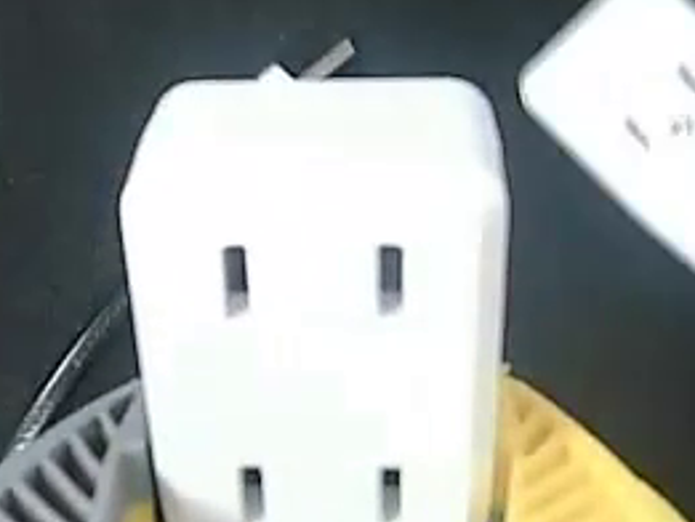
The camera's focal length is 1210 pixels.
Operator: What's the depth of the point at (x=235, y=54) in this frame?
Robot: about 8.8 inches
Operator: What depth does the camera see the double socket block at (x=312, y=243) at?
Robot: about 4.2 inches
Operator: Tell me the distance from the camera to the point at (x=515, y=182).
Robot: about 8.7 inches
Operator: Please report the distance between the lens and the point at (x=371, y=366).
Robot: about 4.4 inches
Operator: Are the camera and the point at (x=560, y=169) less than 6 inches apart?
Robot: no
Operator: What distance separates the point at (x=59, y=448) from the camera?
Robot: about 4.4 inches
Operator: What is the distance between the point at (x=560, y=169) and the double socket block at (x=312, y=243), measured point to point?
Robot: about 4.8 inches
